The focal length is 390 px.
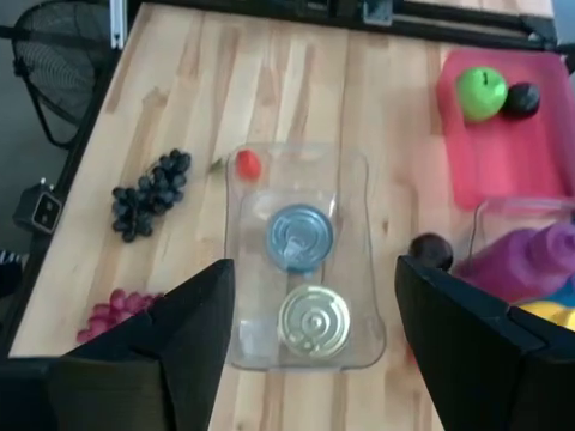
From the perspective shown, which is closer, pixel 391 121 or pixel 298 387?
pixel 298 387

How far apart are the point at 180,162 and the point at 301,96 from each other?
227mm

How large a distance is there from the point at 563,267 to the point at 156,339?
15.55 inches

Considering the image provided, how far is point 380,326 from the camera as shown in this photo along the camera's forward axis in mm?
497

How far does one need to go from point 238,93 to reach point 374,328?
40.7cm

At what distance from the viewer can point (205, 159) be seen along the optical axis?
0.572m

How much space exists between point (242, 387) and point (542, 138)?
0.588 m

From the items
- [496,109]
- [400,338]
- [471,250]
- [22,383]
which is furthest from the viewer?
[496,109]

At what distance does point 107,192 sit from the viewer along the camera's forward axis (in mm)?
541

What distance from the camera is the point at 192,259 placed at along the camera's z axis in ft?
1.690

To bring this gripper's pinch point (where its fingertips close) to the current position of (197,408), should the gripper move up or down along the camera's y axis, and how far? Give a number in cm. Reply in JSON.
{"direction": "down", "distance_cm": 2.0}

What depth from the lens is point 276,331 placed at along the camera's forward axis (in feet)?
1.598

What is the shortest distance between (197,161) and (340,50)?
321mm

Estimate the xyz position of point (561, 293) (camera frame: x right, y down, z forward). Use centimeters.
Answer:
(29.8, 8.5, 41.9)

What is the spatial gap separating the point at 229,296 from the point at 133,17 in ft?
2.372

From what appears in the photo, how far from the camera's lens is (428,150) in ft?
1.979

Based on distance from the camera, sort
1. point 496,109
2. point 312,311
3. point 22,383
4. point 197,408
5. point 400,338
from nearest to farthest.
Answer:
point 22,383
point 197,408
point 312,311
point 400,338
point 496,109

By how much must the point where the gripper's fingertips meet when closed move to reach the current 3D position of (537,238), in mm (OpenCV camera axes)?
(231, 5, 264)

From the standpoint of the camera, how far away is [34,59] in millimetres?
1186

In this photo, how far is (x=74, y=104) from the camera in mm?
1321

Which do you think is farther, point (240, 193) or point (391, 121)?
point (391, 121)

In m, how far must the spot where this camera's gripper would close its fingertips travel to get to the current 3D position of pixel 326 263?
0.419

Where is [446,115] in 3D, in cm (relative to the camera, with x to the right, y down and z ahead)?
(24.6, -15.5, 60.1)

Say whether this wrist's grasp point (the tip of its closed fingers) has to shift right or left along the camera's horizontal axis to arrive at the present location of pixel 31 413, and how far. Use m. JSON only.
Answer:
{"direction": "left", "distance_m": 0.033}

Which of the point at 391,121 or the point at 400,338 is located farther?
the point at 391,121

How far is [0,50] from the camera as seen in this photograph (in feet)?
5.485

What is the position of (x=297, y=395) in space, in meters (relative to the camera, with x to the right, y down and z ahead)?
(0.012, 0.213, 0.460)
